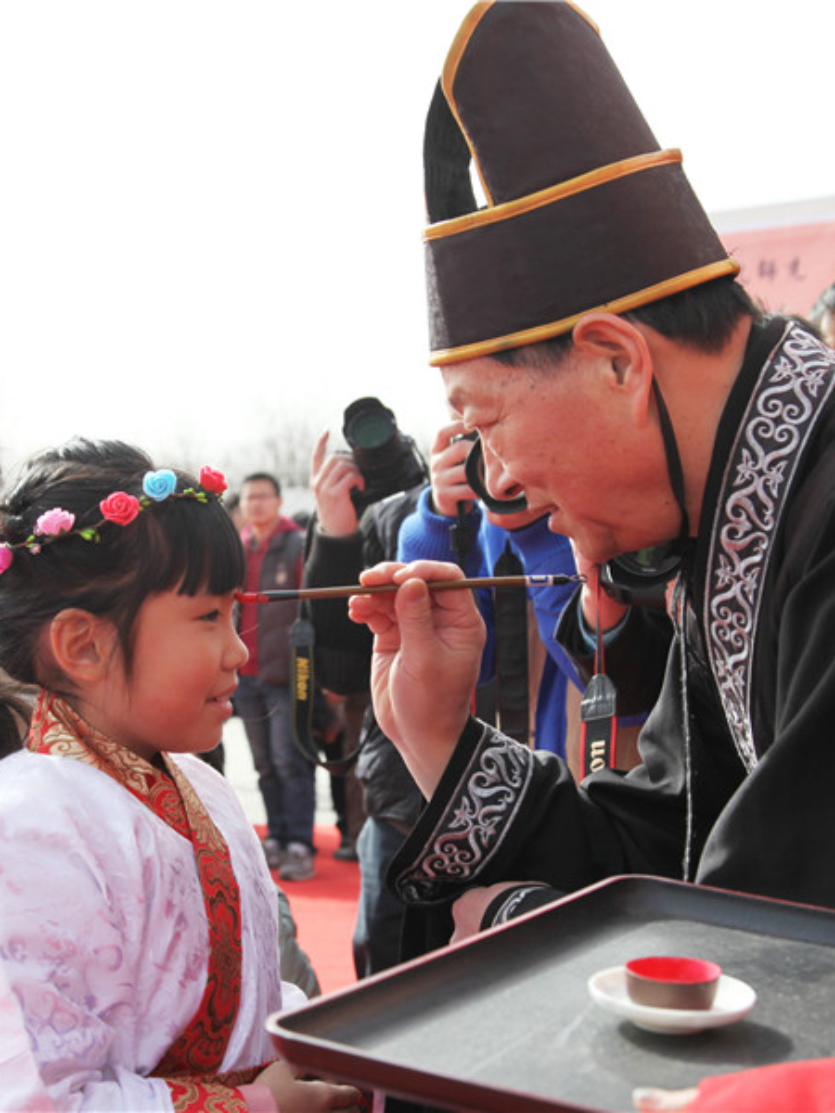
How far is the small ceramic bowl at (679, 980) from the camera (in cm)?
106.3
